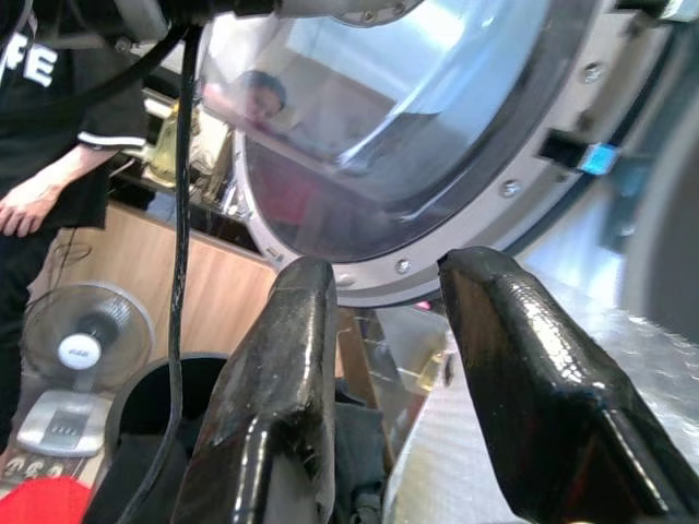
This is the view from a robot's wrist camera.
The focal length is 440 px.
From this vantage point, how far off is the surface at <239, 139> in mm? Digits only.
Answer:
525
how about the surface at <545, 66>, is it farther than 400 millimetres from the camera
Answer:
No.
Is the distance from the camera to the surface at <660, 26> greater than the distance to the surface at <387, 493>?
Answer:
No.
